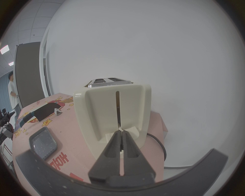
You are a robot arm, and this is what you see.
Quick check: how far is the toaster located at column 102, row 114 from the surface at column 176, row 109? Use centimeters. A rough figure will do. Leave out the unit.
33

what is distance between the surface at column 120, row 108 and the surface at column 131, row 128
Use centimeters. A rough figure will do. Leave out the unit.
4

Give an estimate of the distance between the surface at column 109, row 41 and the surface at column 146, row 151. Use centimeters. A rough figure will do. Leave out the unit.
44

For the log: distance between the surface at column 63, row 102 and the surface at column 134, row 68? Use centimeters. A rough figure will do. Leave out the unit.
53

Work out how far the surface at column 109, row 41 is from the camera's viewpoint. Use centimeters. A rough figure will do. Leave out the unit.
26

